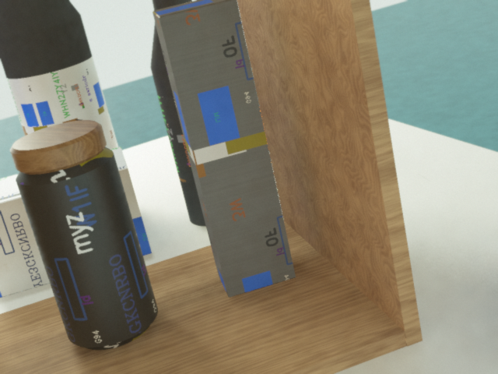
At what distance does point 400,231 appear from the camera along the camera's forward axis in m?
0.42

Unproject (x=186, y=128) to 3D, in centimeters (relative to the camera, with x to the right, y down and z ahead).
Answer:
(-3.8, -3.6, 48.4)

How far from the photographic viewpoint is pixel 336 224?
50.1 centimetres

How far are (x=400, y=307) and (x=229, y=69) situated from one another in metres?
0.17

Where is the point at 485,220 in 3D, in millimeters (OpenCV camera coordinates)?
(171, 24, 572)

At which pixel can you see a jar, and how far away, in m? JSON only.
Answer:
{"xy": [85, 234], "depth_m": 0.461}

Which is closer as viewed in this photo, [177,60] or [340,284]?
[177,60]

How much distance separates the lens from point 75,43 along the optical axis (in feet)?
2.18

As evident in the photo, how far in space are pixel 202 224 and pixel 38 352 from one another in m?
0.20

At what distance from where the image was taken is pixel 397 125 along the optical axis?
81.8cm

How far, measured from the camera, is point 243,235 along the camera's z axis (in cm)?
51.2

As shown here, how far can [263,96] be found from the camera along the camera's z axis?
57.4 cm

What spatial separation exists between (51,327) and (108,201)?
0.12 meters

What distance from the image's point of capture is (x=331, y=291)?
1.651ft

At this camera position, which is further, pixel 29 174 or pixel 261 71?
pixel 261 71

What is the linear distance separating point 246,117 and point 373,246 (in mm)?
112

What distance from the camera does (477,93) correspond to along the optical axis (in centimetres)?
328.2

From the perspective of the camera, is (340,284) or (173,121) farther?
(173,121)
